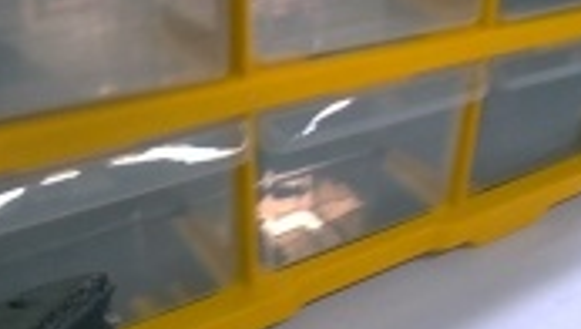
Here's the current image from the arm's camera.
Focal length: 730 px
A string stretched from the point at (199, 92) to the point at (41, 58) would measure 2.0 in.
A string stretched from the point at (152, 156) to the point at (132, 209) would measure 1.1 in.
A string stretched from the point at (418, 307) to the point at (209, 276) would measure 4.1 in.
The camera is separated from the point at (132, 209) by 10.8 in.
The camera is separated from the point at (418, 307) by 13.6 in.
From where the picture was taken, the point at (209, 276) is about 12.1 in away.
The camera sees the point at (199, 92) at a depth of 10.2 in.
